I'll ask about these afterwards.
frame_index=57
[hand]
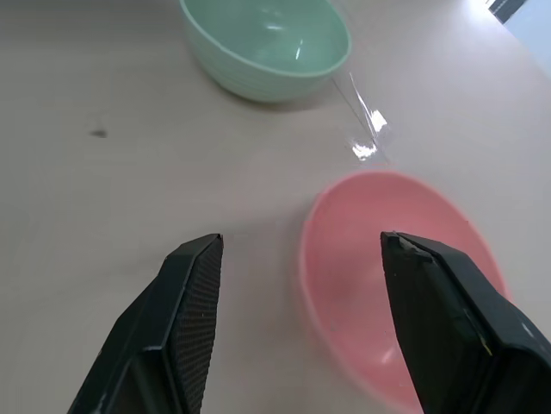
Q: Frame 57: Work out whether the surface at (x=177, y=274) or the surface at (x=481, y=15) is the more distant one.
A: The surface at (x=481, y=15).
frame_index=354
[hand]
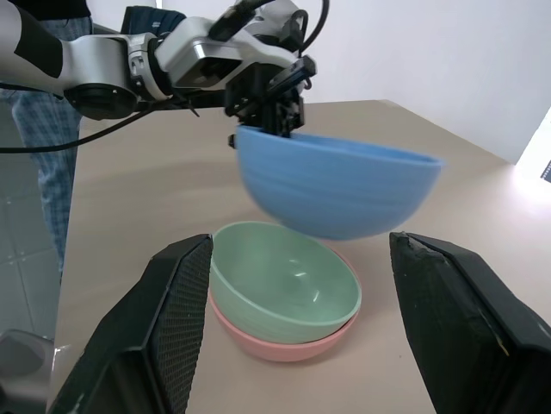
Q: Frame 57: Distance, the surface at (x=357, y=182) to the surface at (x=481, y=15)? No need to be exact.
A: About 57 cm.
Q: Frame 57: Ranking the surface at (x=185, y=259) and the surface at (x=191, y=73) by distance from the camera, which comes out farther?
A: The surface at (x=191, y=73).
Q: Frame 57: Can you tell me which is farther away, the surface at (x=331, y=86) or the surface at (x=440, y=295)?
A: The surface at (x=331, y=86).
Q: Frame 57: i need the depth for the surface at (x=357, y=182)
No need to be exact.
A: About 22 cm.
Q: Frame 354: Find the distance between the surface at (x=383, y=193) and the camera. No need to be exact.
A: About 21 cm.
